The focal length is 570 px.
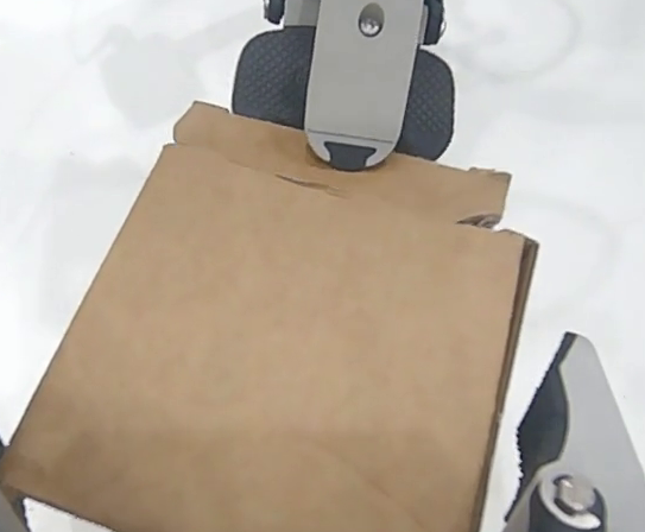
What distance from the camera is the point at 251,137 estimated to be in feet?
0.479

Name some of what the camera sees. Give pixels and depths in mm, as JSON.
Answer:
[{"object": "carton", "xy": [276, 432], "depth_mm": 102}]

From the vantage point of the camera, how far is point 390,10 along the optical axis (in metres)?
0.127

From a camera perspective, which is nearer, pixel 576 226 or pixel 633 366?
pixel 633 366

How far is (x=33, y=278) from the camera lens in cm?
20.0

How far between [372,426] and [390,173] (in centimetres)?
6.4

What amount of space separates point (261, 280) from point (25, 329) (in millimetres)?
118

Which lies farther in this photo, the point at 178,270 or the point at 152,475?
the point at 178,270

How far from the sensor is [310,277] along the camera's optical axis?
4.71 inches

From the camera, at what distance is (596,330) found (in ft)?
0.667

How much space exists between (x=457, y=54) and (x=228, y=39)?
105 millimetres

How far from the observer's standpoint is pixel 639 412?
0.621 feet

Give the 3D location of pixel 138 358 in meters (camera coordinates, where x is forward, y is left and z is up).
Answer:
(0.104, 0.035, -0.017)

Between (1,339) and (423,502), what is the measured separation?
15.8cm

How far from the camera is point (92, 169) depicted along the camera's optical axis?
22.6 centimetres

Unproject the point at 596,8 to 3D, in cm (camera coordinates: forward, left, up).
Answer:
(29.1, -13.2, 12.4)

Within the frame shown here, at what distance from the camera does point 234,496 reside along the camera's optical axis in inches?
3.70

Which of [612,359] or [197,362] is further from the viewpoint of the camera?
[612,359]
